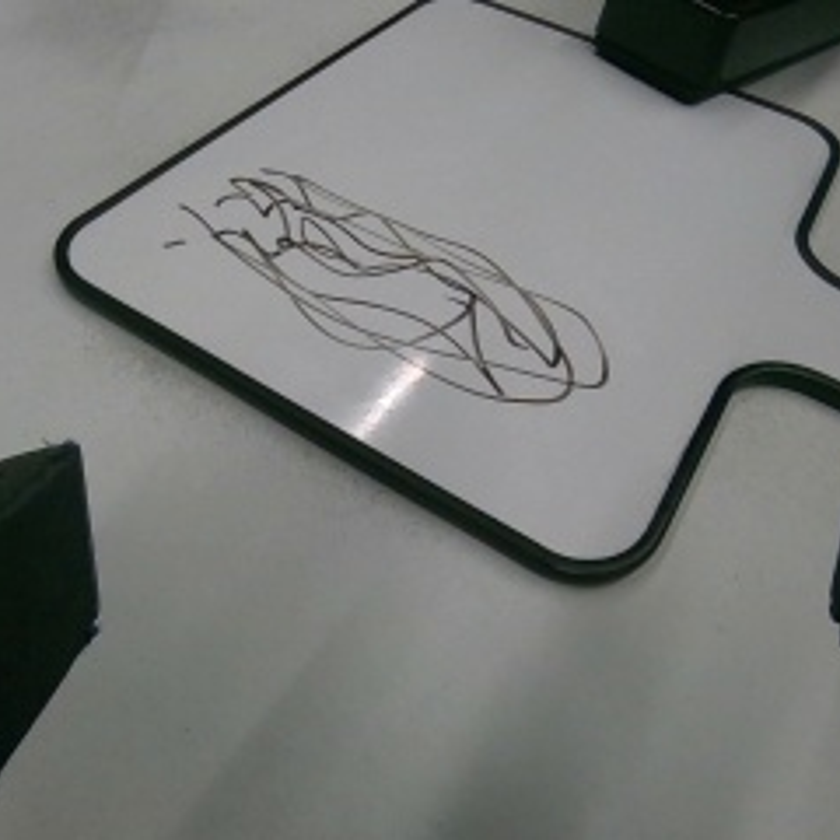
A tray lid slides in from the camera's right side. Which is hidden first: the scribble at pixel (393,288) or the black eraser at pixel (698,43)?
The black eraser
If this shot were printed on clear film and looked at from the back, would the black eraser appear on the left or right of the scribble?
Left
